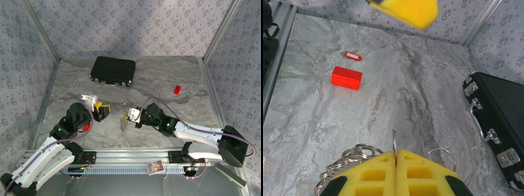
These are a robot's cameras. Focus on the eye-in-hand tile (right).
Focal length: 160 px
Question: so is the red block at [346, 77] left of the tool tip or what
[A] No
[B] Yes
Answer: B

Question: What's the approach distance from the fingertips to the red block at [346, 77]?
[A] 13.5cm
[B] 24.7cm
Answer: B

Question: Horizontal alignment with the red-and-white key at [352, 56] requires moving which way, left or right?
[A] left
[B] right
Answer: A

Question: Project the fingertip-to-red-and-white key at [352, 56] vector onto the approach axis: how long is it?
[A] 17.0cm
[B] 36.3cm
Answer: B

